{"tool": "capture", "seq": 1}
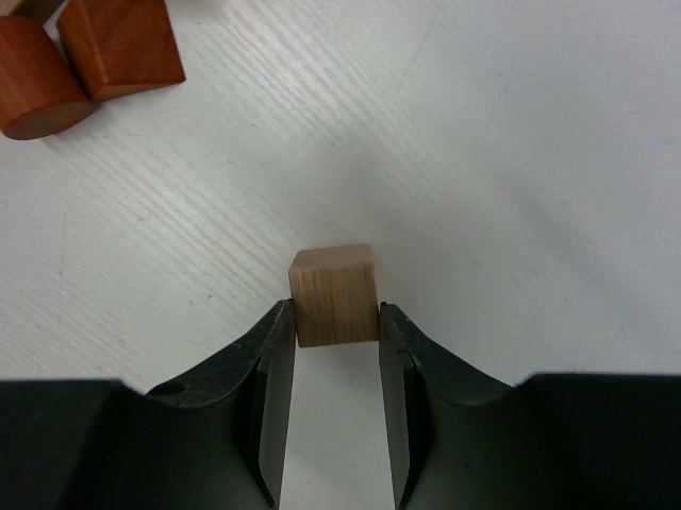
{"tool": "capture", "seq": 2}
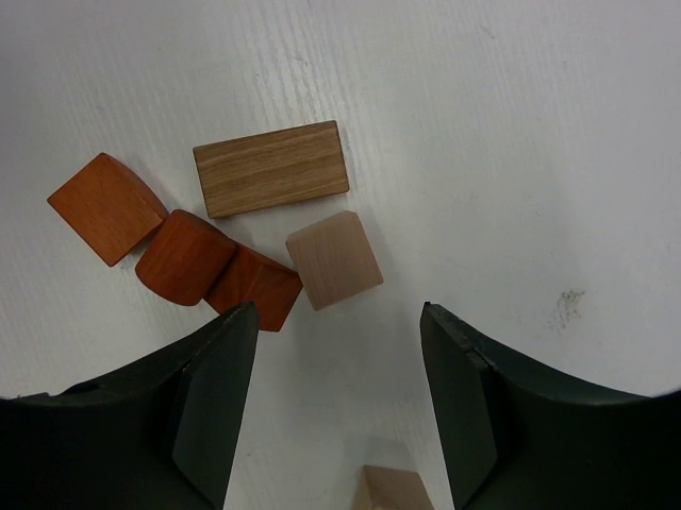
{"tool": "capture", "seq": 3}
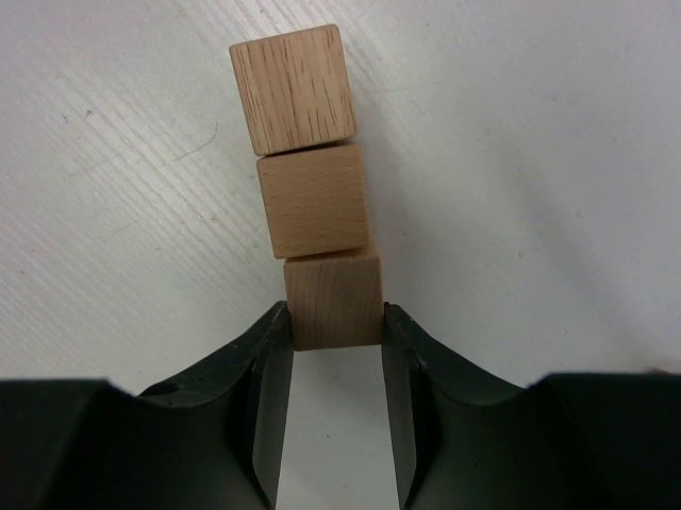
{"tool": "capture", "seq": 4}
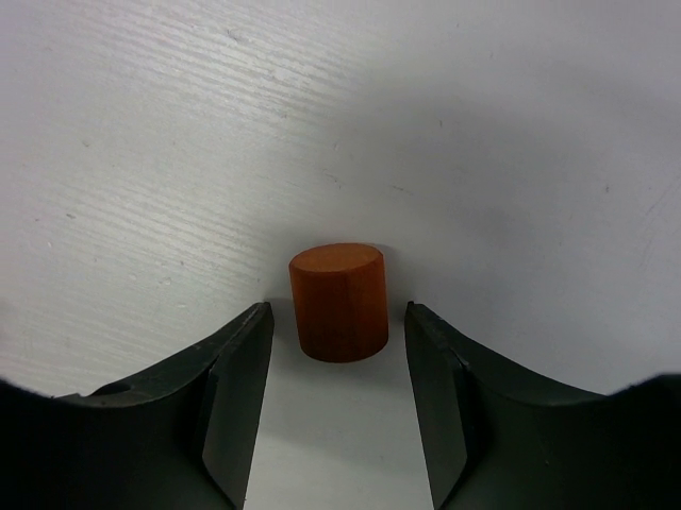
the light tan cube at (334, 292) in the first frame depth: 6 inches
